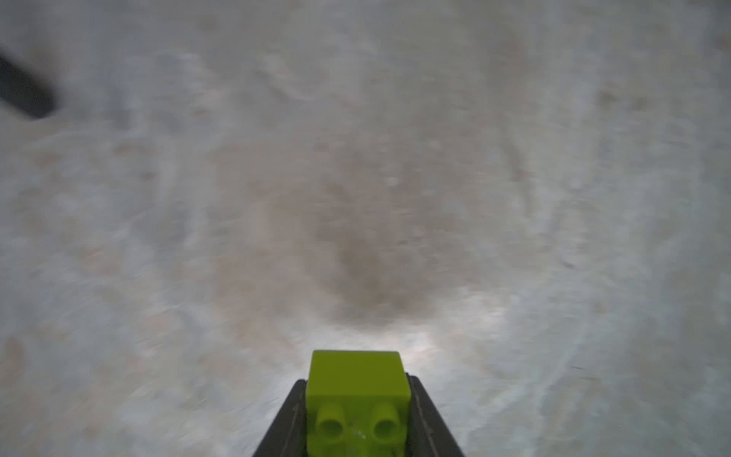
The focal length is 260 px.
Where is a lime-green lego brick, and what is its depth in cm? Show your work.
Pixel: (359, 392)
Edges: (305, 403), (409, 403)
Size in pixels = 409 - 305 = 104 px
Real size ≈ 3.1 cm
Distance from the camera = focal length · real size / size in pixels = 260 · 3.1 / 104 = 7.8 cm
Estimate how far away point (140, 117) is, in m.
0.122
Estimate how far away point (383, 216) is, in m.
0.120
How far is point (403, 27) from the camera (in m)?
0.106
